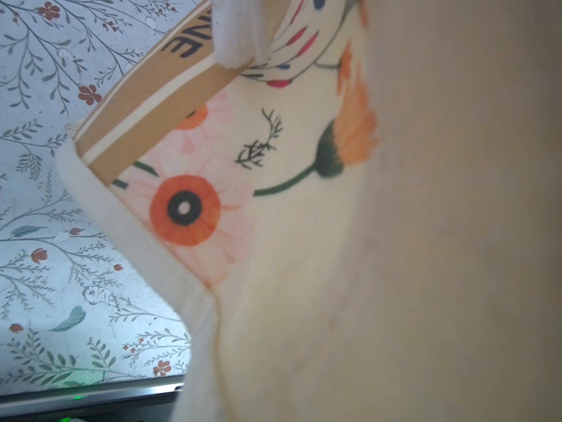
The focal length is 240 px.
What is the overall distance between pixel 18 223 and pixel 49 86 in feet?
0.378

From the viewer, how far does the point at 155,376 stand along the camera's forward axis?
0.220 m

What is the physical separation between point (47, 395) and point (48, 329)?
0.051 metres

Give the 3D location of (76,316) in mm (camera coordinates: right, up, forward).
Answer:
(-180, -87, 202)

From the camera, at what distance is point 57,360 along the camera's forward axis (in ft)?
0.644

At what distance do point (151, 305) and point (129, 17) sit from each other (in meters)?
0.263

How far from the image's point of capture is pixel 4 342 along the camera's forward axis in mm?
185

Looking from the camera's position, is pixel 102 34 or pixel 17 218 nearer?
pixel 17 218

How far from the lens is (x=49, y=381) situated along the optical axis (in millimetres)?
194

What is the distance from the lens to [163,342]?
22.3 centimetres

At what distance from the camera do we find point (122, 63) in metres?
0.222

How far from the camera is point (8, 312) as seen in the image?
18.7 cm

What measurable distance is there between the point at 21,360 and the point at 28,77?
225mm

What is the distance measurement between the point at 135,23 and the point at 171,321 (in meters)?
0.277

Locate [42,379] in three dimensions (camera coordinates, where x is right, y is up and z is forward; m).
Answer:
(-0.201, -0.133, 0.192)

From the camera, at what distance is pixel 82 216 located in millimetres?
206

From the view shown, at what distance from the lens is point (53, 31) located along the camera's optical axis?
0.203 metres

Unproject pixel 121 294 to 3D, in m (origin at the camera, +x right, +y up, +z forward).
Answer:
(-0.147, -0.072, 0.213)

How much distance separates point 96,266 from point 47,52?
184mm
